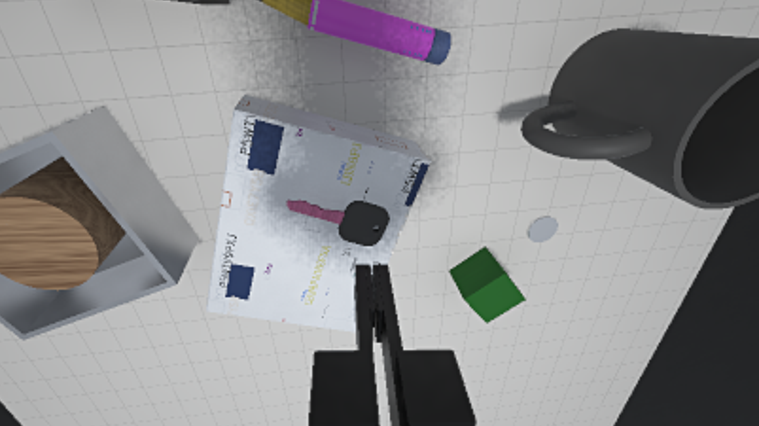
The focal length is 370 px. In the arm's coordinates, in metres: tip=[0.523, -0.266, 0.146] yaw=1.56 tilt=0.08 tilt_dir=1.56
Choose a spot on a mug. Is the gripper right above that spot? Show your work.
Mug: at (676, 95)
Going straight down, the gripper lands at: (349, 183)
Gap right in the image ≈ 0.125 m
Gap up in the image ≈ 0.053 m
Image right, in the arm's axes = (cos(yaw), sin(yaw)) = (cos(1.56), sin(1.56)) = (0.011, 1.000)
Image up, in the arm's axes = (-sin(yaw), cos(yaw)) = (-1.000, 0.011)
Move = gap right · image right + gap up · image up = 0.125 · (0.011, 1.000) + 0.053 · (-1.000, 0.011) = (-0.052, 0.126) m
New position = tip + move = (0.523, -0.266) + (-0.052, 0.126) = (0.471, -0.140) m
Length of the move = √((-0.052)² + 0.126²) = 0.136 m
Lined up (within 0.02 m)? 0.136 ≥ 0.02, so no
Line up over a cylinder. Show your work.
Cylinder: at (46, 230)
Going straight down, the gripper lands at: (349, 183)
Gap right in the image ≈ -0.141 m
Gap up in the image ≈ -0.008 m
Image right, in the arm's axes = (cos(yaw), sin(yaw)) = (cos(1.56), sin(1.56)) = (0.011, 1.000)
Image up, in the arm's axes = (-sin(yaw), cos(yaw)) = (-1.000, 0.011)
Move = gap right · image right + gap up · image up = -0.141 · (0.011, 1.000) + (-0.008) · (-1.000, 0.011) = (0.006, -0.141) m
New position = tip + move = (0.523, -0.266) + (0.006, -0.141) = (0.529, -0.407) m
Length of the move = √(0.006² + (-0.141)²) = 0.141 m
Lined up already (within 0.02 m)? 0.141 ≥ 0.02, so no
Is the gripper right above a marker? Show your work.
Marker: at (360, 25)
Going straight down, the gripper lands at: (349, 183)
Gap right in the image ≈ 0.006 m
Gap up in the image ≈ 0.074 m
Image right, in the arm's axes = (cos(yaw), sin(yaw)) = (cos(1.56), sin(1.56)) = (0.011, 1.000)
Image up, in the arm's axes = (-sin(yaw), cos(yaw)) = (-1.000, 0.011)
Move = gap right · image right + gap up · image up = 0.006 · (0.011, 1.000) + 0.074 · (-1.000, 0.011) = (-0.074, 0.007) m
New position = tip + move = (0.523, -0.266) + (-0.074, 0.007) = (0.449, -0.259) m
Length of the move = √((-0.074)² + 0.007²) = 0.074 m
Lined up (within 0.02 m)? 0.074 ≥ 0.02, so no
